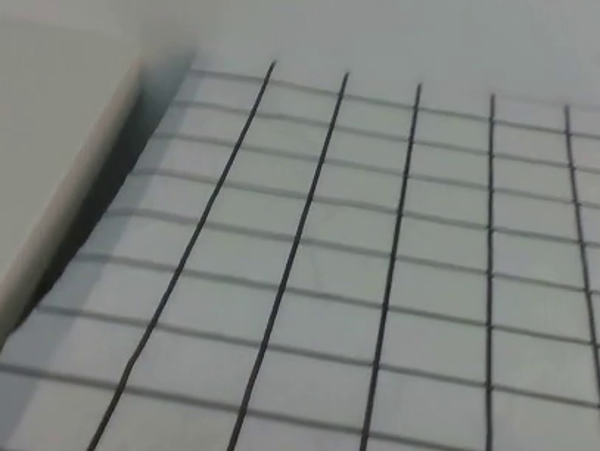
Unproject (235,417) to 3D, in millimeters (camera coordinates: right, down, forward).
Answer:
(-26, 78, 358)

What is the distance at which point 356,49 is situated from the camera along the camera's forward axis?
1.998 ft

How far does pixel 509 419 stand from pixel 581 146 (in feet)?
0.823

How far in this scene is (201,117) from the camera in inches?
21.90

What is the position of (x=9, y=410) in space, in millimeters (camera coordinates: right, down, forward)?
(-113, 73, 355)

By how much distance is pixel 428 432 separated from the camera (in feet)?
1.174

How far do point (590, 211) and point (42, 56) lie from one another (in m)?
0.361

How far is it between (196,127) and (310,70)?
0.110 meters

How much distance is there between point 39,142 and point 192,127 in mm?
87

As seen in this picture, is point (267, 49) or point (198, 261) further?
point (267, 49)

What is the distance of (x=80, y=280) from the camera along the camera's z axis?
1.387 feet

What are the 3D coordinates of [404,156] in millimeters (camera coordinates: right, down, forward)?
(63, -41, 536)

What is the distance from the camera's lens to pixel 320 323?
40.8 cm

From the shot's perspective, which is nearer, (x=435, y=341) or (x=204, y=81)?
(x=435, y=341)

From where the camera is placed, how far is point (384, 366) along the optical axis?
0.388 meters

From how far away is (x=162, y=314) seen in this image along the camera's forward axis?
0.407m

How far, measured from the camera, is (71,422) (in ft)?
1.155

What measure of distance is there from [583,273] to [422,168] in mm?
119

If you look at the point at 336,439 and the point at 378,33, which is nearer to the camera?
the point at 336,439

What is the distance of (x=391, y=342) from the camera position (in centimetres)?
40.1

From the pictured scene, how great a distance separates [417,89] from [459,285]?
210 mm
